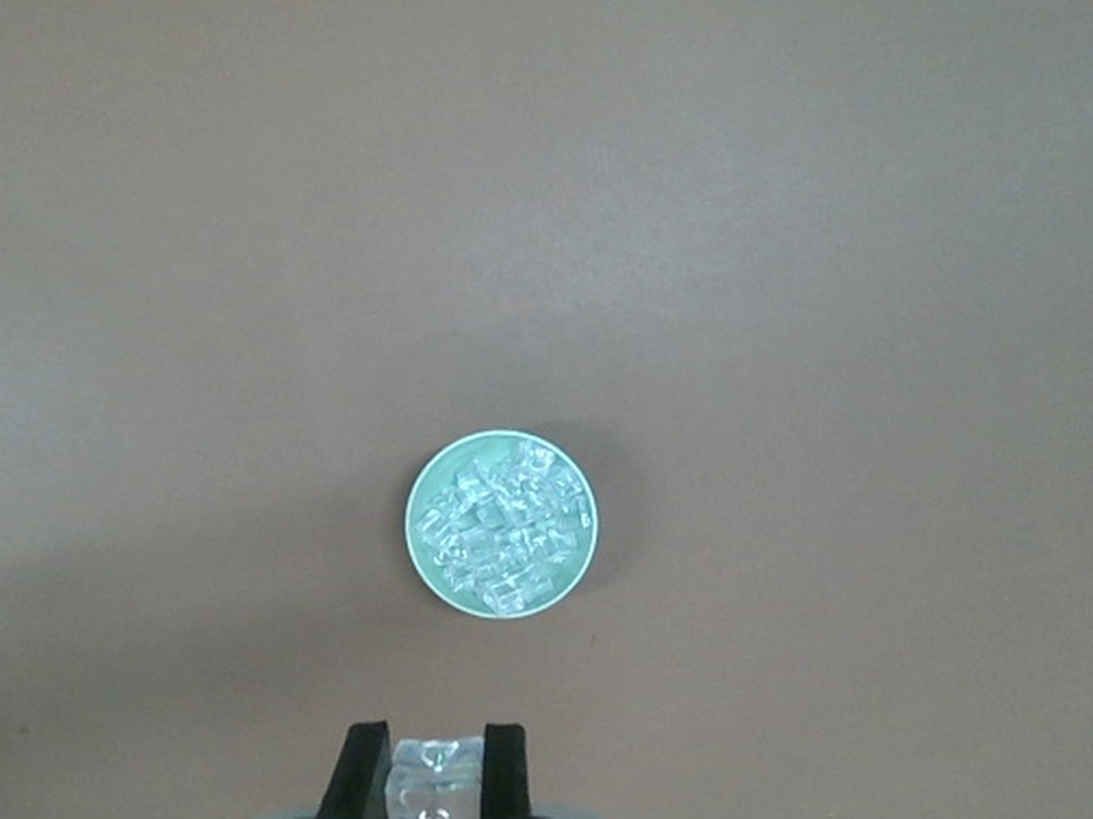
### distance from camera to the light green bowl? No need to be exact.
58 centimetres

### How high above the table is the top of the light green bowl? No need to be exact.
5 centimetres

